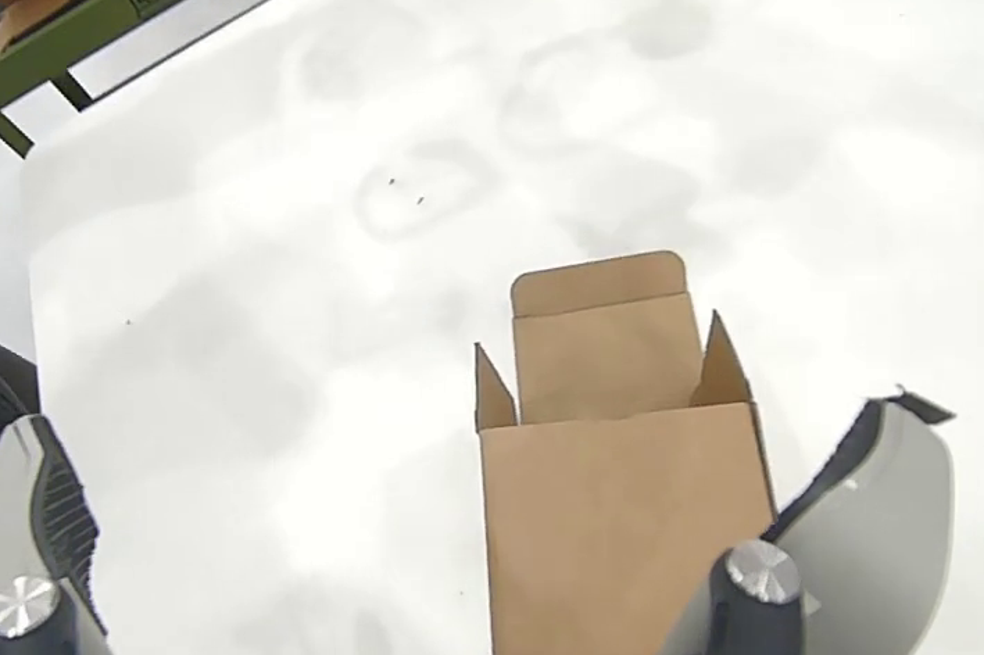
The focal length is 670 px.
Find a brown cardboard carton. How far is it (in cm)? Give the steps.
Position in the image: (626, 461)
Opposite edges: (483, 485), (763, 465)
Span in pixels = √((763 - 483)² + (485 - 465)²) = 281 px
Physical span ≈ 8.3 cm
Distance = focal length × physical span / span in pixels = 670 × 8.3 / 281 = 19.8 cm
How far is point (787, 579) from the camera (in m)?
0.077
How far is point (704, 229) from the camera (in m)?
0.313
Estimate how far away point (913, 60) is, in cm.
31.4
